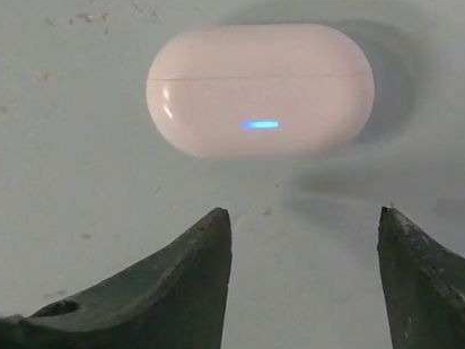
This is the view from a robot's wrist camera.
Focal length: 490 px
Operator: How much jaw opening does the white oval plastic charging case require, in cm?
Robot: Around 3.8 centimeters, I'd say.
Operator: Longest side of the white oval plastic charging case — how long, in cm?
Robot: Best guess, 6.7 centimeters.
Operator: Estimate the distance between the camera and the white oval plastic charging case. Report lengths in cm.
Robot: I'd say 13.9 centimeters.
